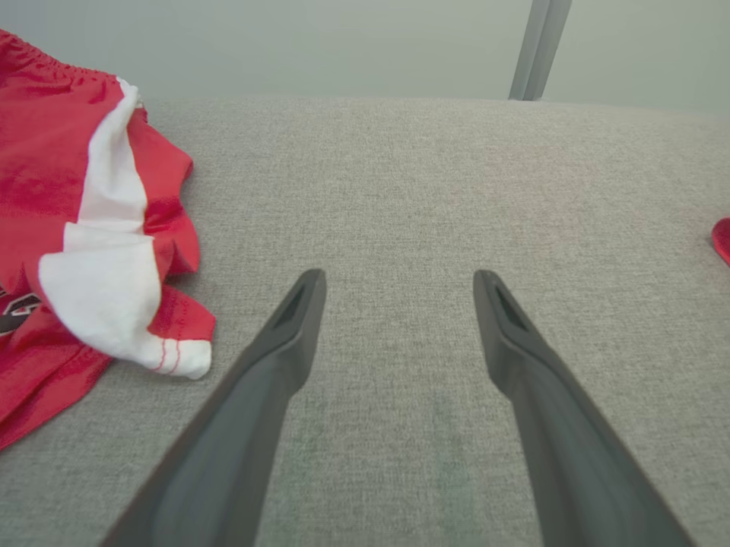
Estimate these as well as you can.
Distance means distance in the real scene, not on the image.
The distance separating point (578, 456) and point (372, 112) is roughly 28 centimetres.
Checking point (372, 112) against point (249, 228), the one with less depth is point (249, 228).
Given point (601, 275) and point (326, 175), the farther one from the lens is point (326, 175).
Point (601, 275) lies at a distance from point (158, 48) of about 65 centimetres.
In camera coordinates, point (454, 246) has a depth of 19 centimetres.
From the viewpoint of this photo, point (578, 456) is 6 centimetres away.
